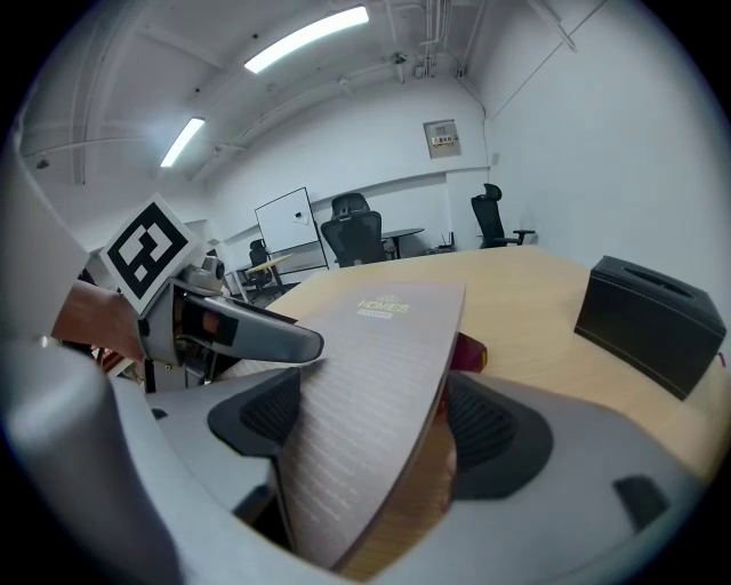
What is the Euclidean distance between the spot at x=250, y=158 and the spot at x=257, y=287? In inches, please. Close to 100.8 in.
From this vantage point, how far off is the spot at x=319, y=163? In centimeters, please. Roughly 226.5 cm.
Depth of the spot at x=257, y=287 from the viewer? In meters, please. Approximately 3.182 m.
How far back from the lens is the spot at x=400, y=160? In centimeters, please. Around 204.6 cm.
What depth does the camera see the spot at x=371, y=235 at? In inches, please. About 52.3 in.
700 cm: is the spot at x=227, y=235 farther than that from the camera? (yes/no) no
